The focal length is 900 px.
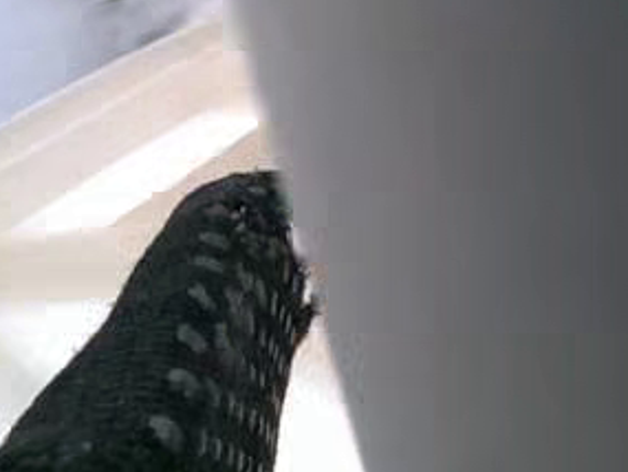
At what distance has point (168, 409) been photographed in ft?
0.212

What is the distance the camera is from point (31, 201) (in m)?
0.431

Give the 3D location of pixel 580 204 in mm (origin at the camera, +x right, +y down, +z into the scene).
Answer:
(15, -2, 49)

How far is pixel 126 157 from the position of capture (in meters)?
0.457

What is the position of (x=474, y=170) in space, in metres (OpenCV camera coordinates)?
(0.009, -0.004, 0.051)

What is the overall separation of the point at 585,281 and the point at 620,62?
1.4 cm

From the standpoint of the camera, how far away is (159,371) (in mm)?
67

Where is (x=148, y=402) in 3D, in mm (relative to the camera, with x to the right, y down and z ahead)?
(-11, 11, 65)

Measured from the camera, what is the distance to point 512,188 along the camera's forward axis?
0.164ft

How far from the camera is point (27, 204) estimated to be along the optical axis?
43.0 cm

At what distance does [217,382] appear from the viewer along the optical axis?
0.222 feet

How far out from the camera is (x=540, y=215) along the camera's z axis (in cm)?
5.0

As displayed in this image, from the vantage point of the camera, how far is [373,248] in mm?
59
